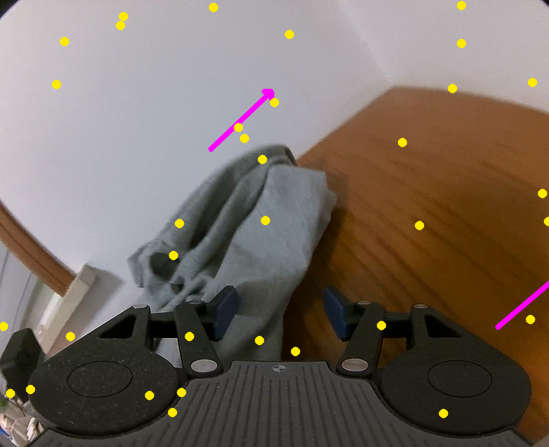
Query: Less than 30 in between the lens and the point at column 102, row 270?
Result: yep
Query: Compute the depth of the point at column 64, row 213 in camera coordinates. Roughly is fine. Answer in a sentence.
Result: I'd say 11 in.
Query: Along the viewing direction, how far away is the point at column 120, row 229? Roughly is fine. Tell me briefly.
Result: Estimated at 13 in.
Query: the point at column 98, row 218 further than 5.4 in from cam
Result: yep
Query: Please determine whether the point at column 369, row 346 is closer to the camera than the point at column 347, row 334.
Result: yep
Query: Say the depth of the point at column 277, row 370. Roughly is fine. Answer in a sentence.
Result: It's roughly 2 in from the lens.
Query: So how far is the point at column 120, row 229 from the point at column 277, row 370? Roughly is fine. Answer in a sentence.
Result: It's about 15 in.
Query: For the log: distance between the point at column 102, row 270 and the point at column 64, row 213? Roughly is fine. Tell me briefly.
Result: About 5 in.
